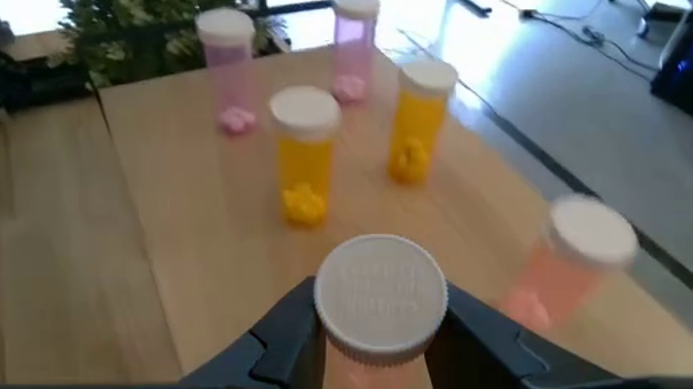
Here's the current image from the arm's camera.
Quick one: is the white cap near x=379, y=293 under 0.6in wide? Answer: no
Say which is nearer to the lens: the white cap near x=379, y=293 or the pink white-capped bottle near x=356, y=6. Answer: the white cap
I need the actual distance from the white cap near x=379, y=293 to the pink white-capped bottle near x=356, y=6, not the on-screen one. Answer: 20.0cm
